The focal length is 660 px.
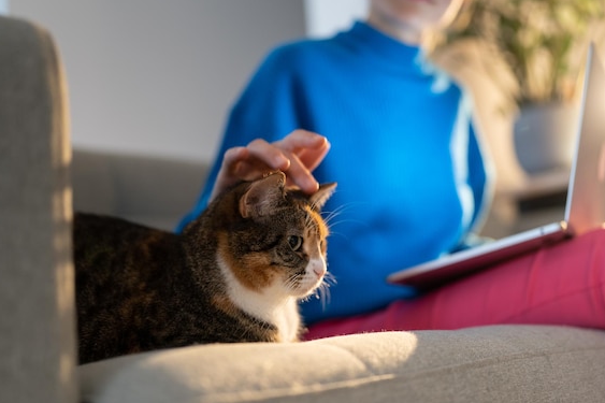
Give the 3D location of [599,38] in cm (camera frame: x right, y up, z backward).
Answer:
(112, 62, -249)

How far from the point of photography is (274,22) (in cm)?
263

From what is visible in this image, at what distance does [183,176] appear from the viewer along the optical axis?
64.3 inches

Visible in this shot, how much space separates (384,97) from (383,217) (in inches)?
11.6

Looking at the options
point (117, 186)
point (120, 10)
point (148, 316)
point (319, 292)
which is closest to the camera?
point (148, 316)

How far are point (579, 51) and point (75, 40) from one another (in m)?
1.86

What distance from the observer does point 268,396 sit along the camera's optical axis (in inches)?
20.3

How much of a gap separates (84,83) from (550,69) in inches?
64.2

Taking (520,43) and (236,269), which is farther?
(520,43)

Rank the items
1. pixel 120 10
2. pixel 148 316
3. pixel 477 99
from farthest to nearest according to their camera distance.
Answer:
pixel 477 99, pixel 120 10, pixel 148 316

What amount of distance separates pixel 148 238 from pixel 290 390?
0.40 metres

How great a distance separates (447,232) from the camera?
145cm

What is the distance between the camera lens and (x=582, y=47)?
2562 millimetres

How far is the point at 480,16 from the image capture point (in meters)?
2.49

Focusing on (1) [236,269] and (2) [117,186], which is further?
(2) [117,186]

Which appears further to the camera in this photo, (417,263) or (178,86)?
(178,86)

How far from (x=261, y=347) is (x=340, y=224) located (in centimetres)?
69

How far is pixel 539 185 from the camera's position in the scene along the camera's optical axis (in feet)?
7.44

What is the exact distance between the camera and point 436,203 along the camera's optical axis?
1.43 m

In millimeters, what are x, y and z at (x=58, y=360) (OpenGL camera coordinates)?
(-183, -119, -499)

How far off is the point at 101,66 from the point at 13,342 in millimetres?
1791

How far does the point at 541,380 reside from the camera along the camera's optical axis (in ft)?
2.40

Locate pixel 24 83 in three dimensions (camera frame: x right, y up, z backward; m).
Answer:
(-0.21, 0.09, -0.52)
